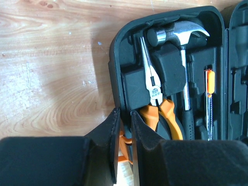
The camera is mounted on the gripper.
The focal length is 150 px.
69 mm: is the orange clasp at pixel (124, 143) farther than that from the camera?
Yes
67 mm: is the hammer at pixel (182, 35) farther than that from the camera?
Yes
81 mm: is the screwdriver at pixel (210, 83) farther than that from the camera?
Yes
250 mm: is the spot at pixel (106, 15) farther than that from the camera?
No
